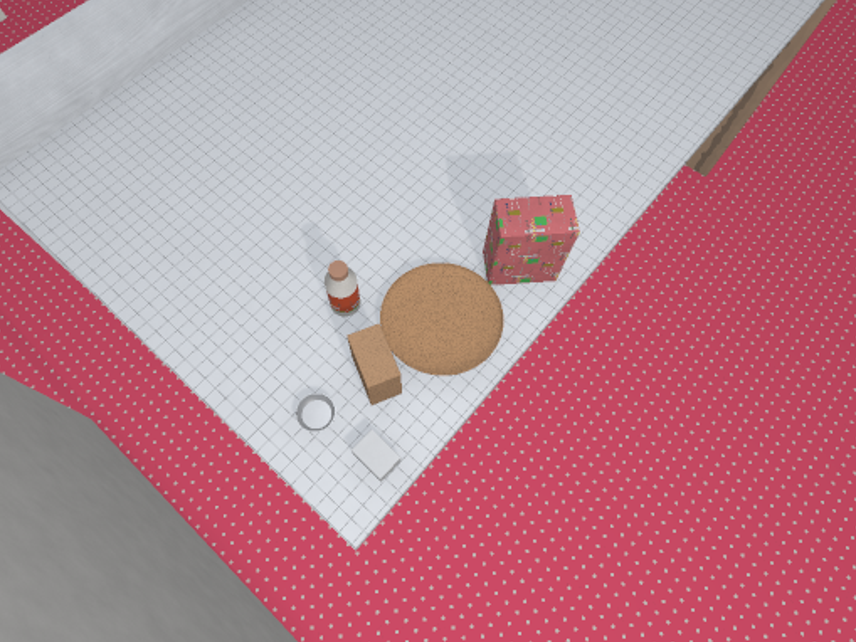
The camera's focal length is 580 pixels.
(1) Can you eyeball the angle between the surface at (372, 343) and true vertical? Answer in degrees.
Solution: 90°
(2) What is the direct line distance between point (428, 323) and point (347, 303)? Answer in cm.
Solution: 14.1 cm
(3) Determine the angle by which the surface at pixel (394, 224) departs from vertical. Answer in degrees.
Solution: 90°
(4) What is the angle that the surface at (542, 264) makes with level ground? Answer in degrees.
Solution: 90°
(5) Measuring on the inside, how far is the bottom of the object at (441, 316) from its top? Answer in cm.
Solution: 1.8 cm
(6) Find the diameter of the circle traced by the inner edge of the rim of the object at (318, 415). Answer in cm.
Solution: 6.0 cm
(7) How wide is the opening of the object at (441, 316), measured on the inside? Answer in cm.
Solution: 20.4 cm
